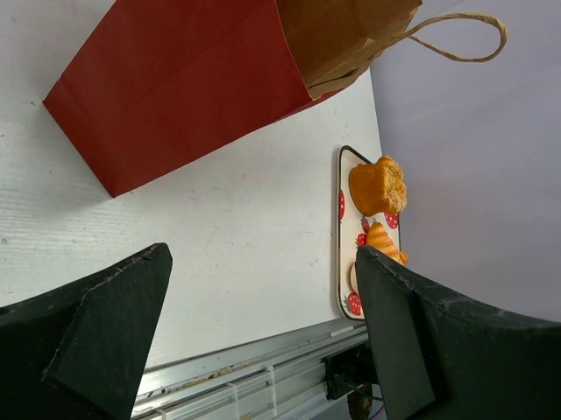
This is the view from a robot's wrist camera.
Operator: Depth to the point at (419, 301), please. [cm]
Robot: The depth is 8.5 cm.
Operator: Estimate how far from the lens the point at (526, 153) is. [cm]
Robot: The point at (526, 153) sits about 71.7 cm away.
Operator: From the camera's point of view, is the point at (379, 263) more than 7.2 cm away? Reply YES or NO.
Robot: YES
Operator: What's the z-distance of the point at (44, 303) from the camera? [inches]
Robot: I'd say 3.2 in.
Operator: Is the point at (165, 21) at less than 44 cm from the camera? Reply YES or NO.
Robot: YES
